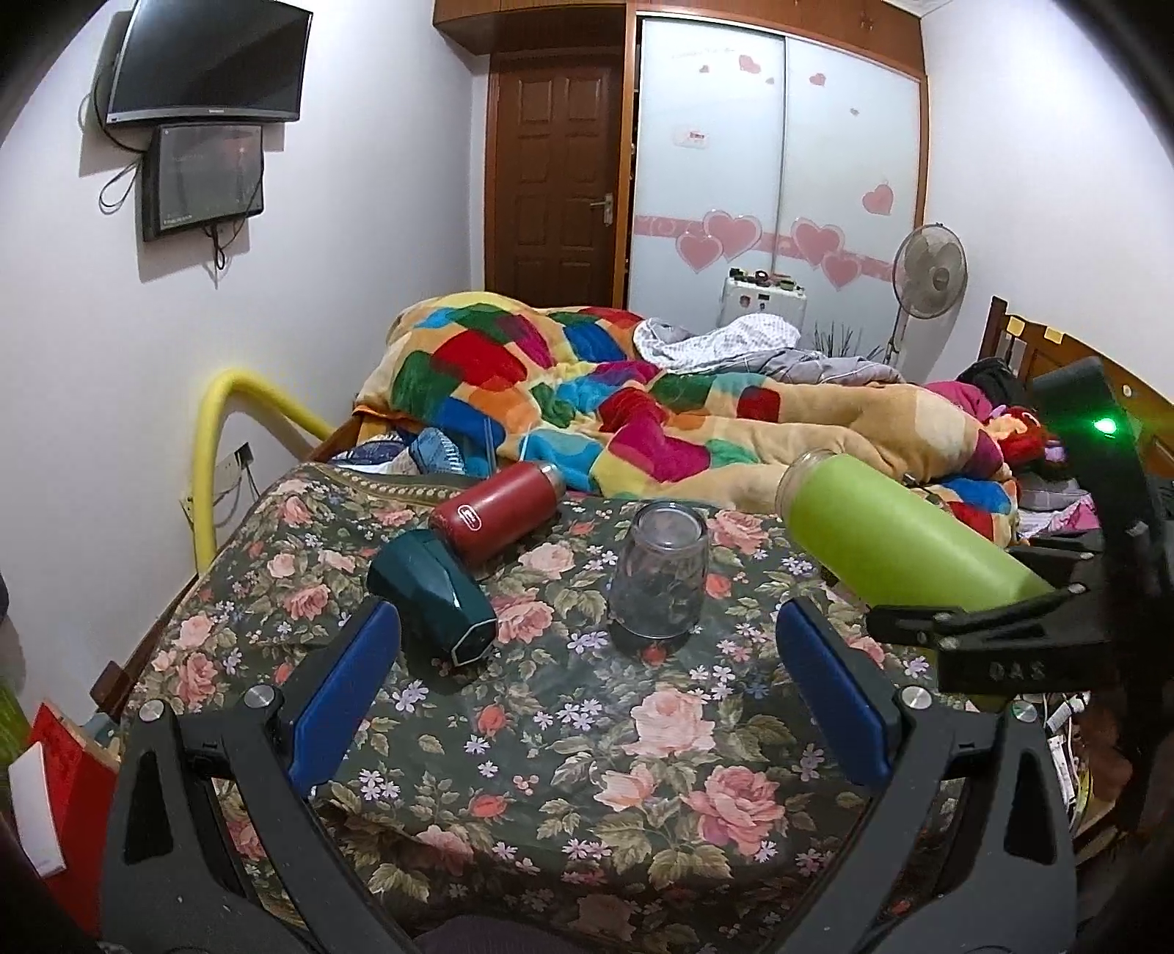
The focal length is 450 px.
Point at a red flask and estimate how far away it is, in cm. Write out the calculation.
Pixel: (496, 511)
Edges: (484, 480), (520, 539)
Apparent size = sqrt((520 - 484)^2 + (539 - 480)^2) = 69 px
True size ≈ 5.8 cm
Distance from the camera = focal length * true size / apparent size = 450 * 5.8 / 69 = 37.8 cm
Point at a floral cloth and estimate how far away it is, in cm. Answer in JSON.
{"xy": [602, 734], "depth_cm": 25.2}
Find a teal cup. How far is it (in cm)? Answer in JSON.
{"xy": [434, 599], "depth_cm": 27.3}
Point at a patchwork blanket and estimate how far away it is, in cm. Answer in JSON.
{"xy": [588, 397], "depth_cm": 85.8}
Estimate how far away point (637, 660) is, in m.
0.30
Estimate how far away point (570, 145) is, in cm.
216.5
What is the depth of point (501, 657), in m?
0.30
